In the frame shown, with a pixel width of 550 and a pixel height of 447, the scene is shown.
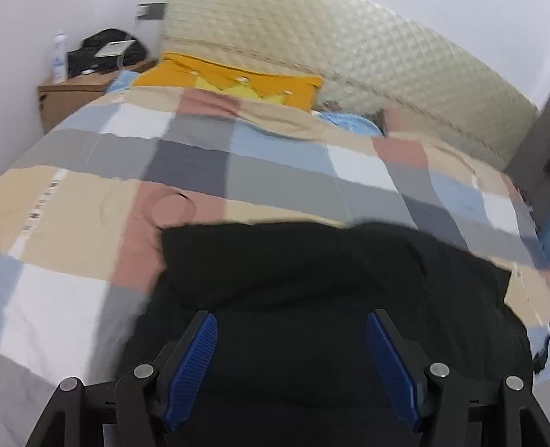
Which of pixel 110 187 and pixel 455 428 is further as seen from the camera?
pixel 110 187

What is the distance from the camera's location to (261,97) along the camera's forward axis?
29.81 inches

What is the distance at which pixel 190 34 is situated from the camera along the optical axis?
2.824 feet

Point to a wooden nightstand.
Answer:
(70, 95)

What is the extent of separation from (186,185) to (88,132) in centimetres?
33.9

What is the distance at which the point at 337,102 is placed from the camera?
3.290 feet

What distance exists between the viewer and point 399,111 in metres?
0.951

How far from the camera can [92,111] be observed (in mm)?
627

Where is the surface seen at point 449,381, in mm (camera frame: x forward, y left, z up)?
(59, -50, -45)

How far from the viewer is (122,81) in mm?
777

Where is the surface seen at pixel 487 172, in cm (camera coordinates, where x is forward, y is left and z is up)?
(83.4, -81.8, 21.5)

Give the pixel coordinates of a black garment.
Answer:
(333, 287)

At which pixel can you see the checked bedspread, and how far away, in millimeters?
(70,206), 400 millimeters

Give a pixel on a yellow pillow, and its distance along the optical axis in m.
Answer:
(229, 81), 0.796 m

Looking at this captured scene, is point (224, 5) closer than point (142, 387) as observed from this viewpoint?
No

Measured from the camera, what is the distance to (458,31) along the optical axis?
76.1cm

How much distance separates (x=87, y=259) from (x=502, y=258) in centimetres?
99.9

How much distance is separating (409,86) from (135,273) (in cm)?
109.8

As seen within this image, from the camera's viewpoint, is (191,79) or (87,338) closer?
(87,338)

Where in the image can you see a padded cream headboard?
(365, 57)

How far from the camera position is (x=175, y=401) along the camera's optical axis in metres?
0.064

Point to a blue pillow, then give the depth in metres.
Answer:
(346, 121), 0.904 metres

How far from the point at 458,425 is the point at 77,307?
0.399 meters
